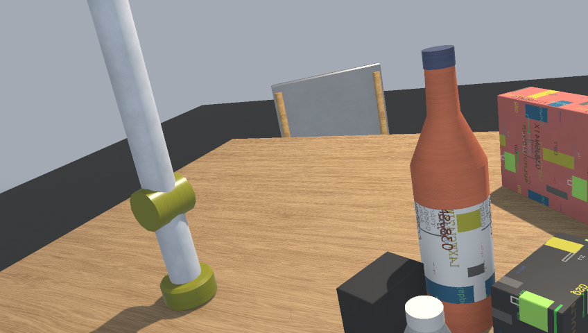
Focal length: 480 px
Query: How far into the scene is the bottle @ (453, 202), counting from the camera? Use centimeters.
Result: 47.0 centimeters
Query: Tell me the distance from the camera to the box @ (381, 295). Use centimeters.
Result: 48.6 centimeters
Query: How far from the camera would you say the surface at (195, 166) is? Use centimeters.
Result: 129.2 centimeters
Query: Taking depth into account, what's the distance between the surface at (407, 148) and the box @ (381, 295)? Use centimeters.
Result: 67.4 centimeters
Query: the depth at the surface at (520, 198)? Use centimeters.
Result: 78.4 centimeters
